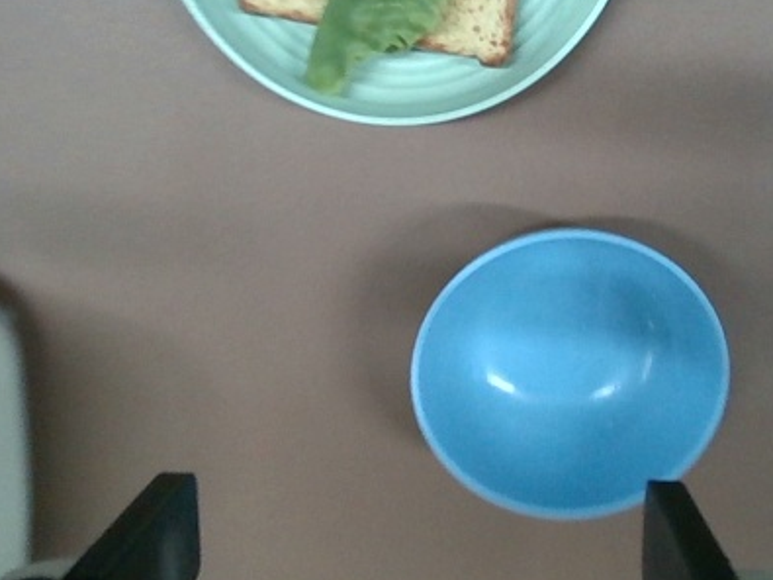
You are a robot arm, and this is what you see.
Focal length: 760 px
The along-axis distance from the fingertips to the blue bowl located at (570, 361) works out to 0.209 m.
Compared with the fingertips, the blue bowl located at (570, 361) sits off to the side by 0.059 m right.
